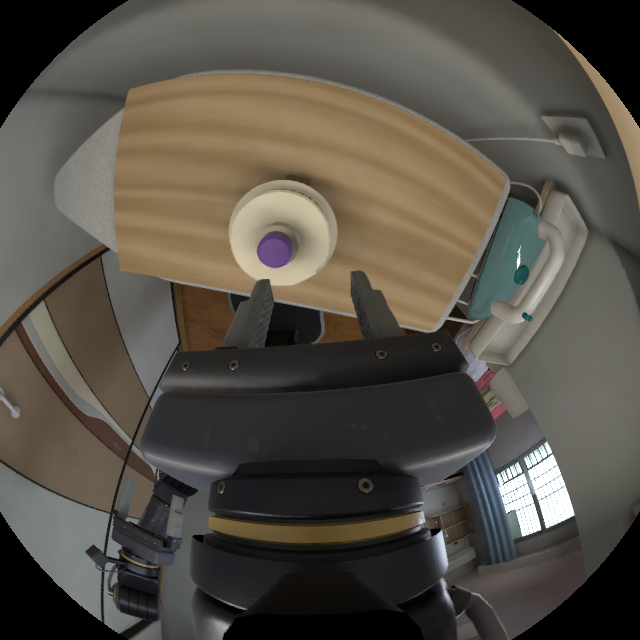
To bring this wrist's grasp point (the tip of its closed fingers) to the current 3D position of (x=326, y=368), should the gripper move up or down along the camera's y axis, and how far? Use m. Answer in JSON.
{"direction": "down", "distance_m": 0.040}

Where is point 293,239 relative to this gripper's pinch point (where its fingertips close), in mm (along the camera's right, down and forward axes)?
(-18, -50, 36)

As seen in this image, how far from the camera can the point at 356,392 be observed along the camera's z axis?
0.198 feet

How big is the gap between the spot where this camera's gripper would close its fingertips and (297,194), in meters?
0.099

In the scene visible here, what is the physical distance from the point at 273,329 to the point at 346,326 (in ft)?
1.787

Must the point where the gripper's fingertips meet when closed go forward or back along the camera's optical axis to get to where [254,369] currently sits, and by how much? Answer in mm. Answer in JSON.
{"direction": "back", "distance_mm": 91}

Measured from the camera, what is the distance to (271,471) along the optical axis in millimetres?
40

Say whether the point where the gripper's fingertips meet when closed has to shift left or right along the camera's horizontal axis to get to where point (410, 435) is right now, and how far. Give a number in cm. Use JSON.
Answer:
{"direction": "right", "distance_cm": 2.9}

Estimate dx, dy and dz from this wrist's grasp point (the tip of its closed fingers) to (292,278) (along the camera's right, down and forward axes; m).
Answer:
(-0.024, -0.021, 0.080)

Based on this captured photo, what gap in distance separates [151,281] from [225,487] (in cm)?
125.3

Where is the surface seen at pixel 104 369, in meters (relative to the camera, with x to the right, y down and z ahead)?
(-0.889, 0.204, 0.607)

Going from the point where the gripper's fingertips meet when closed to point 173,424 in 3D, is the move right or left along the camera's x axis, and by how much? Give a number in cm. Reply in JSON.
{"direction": "left", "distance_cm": 3.7}

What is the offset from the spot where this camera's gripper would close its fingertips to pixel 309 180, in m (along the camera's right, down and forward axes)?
(-0.007, -0.157, 0.092)

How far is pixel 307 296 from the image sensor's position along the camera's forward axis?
0.377 metres

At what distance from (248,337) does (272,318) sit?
1.073 metres

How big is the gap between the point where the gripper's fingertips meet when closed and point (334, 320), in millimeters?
1338

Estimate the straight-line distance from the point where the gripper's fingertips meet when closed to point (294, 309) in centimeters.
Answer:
97.5

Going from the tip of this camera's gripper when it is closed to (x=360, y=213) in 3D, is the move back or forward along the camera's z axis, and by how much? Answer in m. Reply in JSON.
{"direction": "forward", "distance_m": 0.134}

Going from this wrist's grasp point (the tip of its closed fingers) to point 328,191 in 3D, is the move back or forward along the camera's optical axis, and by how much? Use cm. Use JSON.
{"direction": "forward", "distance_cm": 11.4}

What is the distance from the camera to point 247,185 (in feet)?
0.864
